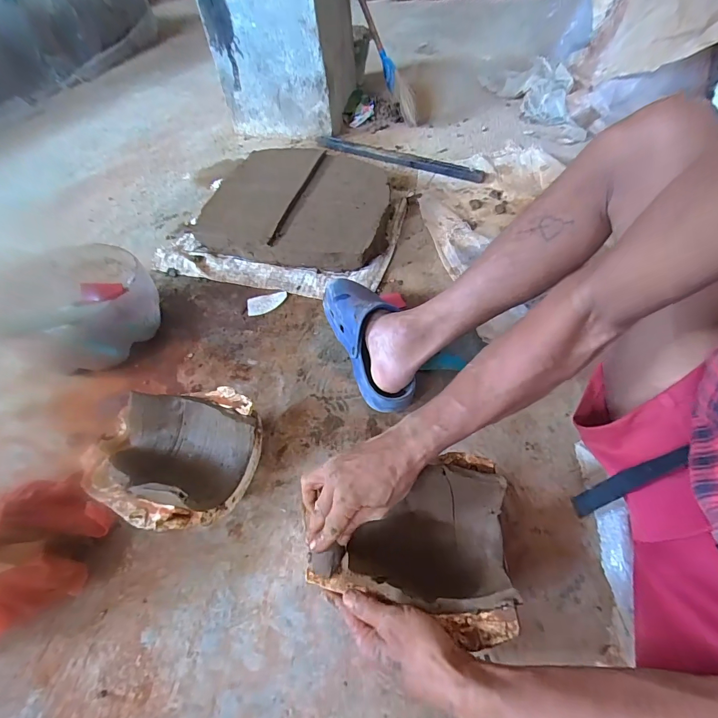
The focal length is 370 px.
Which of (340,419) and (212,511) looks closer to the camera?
(212,511)

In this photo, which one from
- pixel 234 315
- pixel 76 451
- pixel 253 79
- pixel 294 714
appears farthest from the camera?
pixel 253 79

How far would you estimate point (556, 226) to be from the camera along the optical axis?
0.463 meters

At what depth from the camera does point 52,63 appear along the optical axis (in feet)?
5.456

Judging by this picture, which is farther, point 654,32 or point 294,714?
point 654,32

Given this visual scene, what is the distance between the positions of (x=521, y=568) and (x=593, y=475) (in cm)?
16.0

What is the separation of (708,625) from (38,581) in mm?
652

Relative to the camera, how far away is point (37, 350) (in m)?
0.589

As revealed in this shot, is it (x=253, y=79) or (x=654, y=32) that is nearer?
(x=654, y=32)

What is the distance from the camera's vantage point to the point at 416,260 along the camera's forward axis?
2.672 ft

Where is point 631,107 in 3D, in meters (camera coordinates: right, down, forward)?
(0.782, -0.720, 1.066)

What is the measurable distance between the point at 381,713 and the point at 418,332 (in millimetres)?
435

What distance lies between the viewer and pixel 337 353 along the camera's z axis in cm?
67.3

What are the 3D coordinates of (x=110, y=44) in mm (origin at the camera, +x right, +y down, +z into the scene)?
(-1208, -1528, 1808)

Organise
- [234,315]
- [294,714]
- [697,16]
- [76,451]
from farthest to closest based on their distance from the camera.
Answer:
[697,16] → [234,315] → [76,451] → [294,714]

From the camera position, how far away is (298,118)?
3.980ft

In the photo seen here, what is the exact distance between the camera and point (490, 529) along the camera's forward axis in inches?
17.01

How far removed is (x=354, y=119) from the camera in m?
1.284

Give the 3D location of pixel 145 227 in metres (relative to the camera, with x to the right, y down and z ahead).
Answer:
(-0.557, -0.343, 0.969)

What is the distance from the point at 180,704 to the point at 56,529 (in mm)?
239

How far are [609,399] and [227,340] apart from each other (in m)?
0.618

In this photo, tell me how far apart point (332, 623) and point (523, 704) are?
0.230m

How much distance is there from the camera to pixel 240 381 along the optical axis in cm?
64.5
